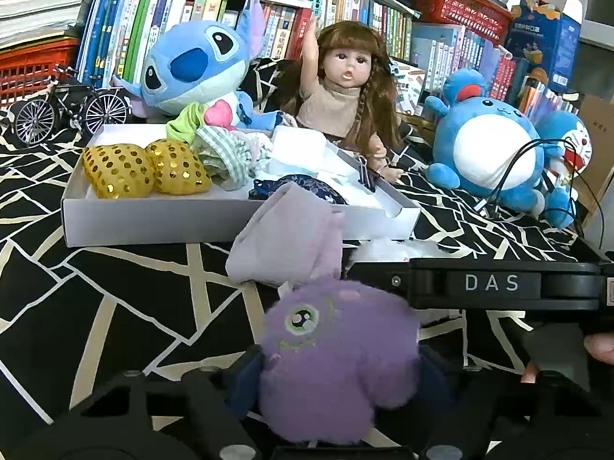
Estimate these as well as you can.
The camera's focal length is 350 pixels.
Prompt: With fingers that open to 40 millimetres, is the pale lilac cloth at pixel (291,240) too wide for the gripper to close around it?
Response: Yes

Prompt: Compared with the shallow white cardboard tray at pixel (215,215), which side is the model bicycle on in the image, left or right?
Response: Left

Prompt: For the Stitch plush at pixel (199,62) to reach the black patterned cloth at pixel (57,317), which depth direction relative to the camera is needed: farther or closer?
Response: Closer

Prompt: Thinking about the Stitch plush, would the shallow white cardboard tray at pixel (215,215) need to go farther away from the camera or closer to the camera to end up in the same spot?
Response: Farther

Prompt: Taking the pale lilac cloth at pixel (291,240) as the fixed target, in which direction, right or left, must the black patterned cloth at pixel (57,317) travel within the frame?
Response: Right

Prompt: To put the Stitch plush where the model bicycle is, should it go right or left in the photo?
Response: Left

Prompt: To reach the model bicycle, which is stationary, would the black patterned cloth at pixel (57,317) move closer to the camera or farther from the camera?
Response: Farther

